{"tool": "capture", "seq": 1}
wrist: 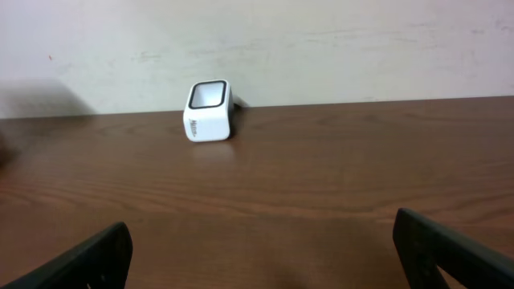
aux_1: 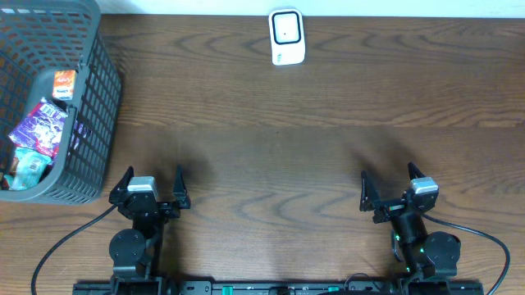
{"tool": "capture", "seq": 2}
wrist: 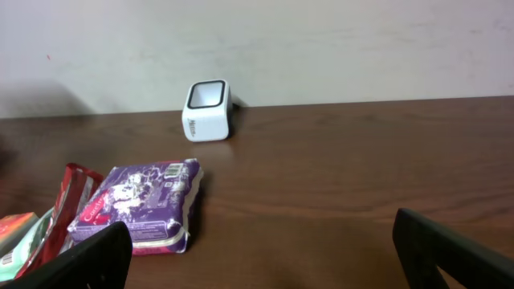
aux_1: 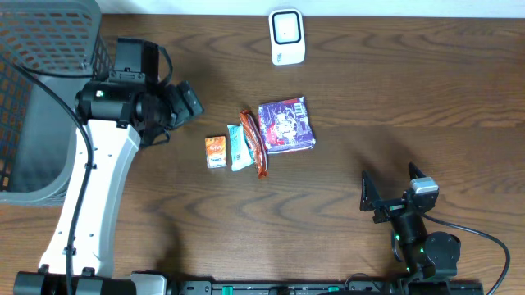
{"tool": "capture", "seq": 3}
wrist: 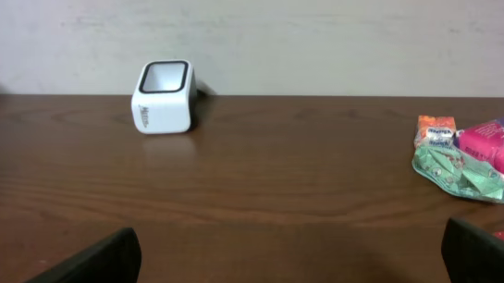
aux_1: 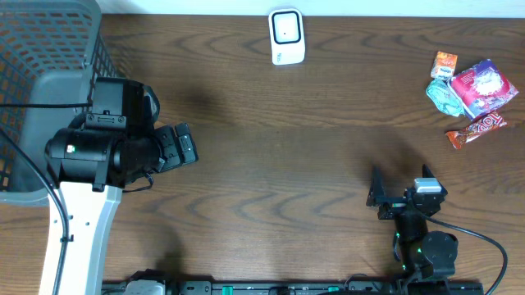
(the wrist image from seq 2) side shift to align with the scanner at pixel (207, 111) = 3.6in left.
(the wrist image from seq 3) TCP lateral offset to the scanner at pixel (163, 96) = 7.5in left.
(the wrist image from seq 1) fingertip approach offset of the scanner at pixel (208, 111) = 15.5in.
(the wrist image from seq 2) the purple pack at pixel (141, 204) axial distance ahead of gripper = 6.4in.
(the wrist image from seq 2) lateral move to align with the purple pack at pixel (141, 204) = 5.0in left.
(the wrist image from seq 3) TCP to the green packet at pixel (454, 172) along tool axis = 9.2in.
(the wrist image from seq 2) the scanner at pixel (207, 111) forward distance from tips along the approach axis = 15.5in.
